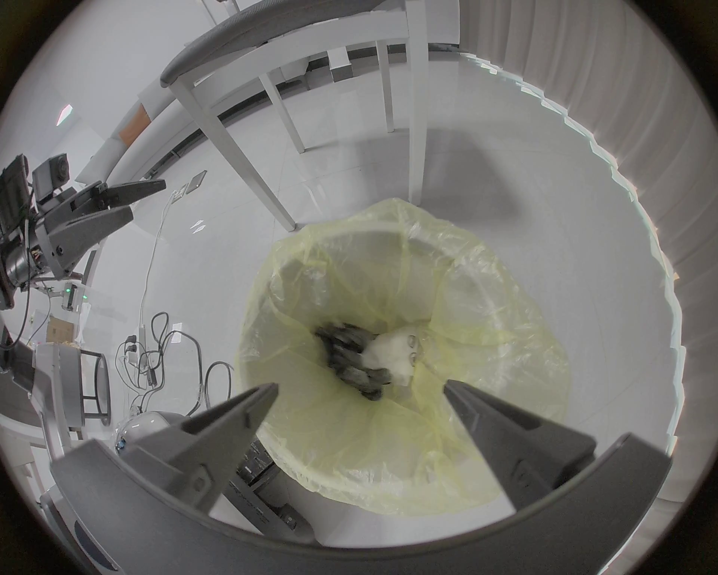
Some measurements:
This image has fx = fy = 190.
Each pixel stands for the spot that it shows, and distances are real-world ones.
point x=506, y=257 ↔ point x=242, y=294 distance ... 64.7 cm
point x=242, y=294 camera depth ... 46.4 cm
point x=278, y=456 observed depth ... 11.6 cm
range point x=198, y=365 to point x=308, y=371 ... 47.1 cm
distance from camera to point x=479, y=300 ... 13.9 cm
